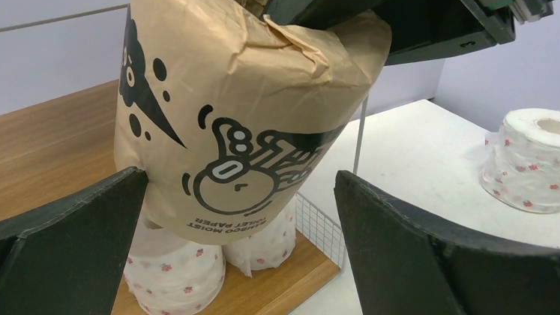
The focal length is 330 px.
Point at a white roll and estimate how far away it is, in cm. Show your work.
Location: (525, 168)
Edges: (524, 109), (524, 210)
Apparent span = 210 - 109 = 101 px
Actual span: about 14.9 cm
Distance = focal length * actual span / apparent span = 330 * 14.9 / 101 = 48.7 cm
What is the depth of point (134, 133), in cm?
13.2
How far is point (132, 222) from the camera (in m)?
0.135
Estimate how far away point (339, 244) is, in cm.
44.8
